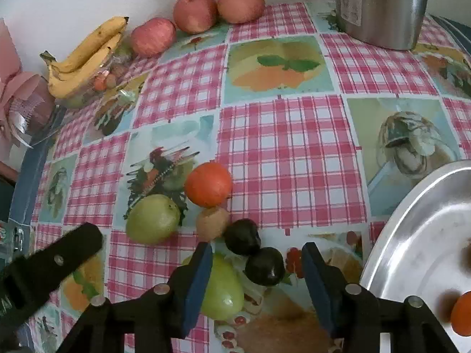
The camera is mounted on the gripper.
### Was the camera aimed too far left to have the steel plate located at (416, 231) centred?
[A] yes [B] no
A

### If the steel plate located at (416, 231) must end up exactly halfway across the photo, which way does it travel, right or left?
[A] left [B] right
A

